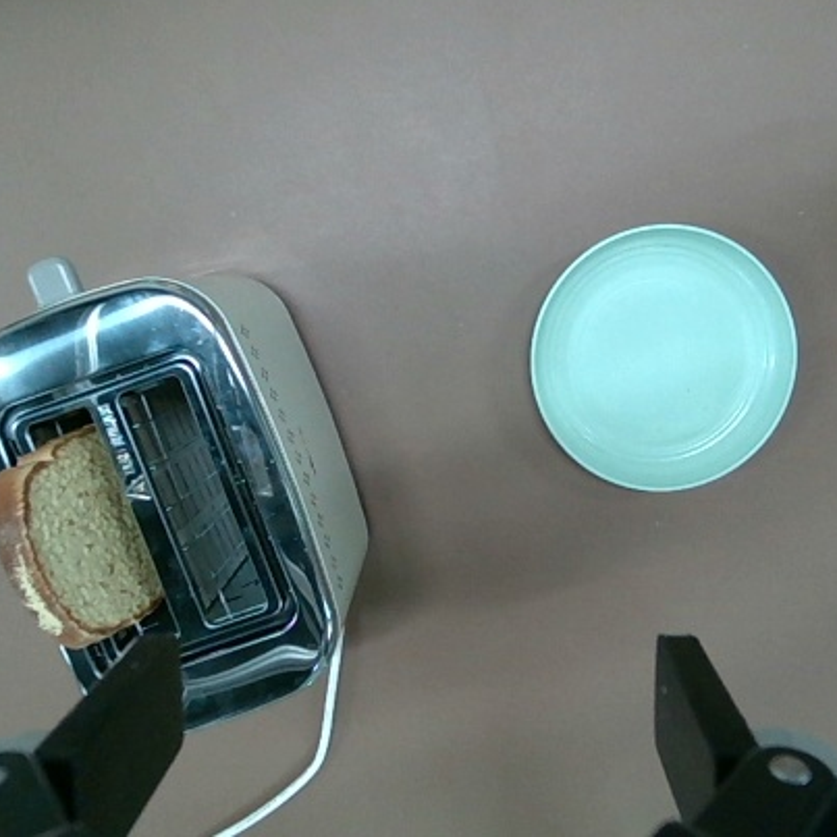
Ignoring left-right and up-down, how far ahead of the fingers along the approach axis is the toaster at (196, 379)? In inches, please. 10.5 inches
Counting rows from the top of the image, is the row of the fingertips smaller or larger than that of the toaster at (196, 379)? larger
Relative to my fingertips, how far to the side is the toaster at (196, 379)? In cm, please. 13.7 centimetres to the left
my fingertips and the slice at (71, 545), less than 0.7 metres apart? yes
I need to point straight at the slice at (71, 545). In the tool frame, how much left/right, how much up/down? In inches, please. 7.7 inches to the left, 2.4 inches down
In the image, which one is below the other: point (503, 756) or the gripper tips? point (503, 756)
